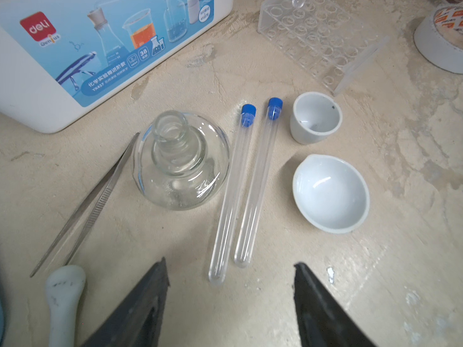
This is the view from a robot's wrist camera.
### For the shortest reach from an image edge to the white pestle, should the arm enter from the left or right edge?
left

### Nudging the white pestle sideways with fingers on its left side in the camera's view: away from the gripper or toward the gripper?
toward the gripper

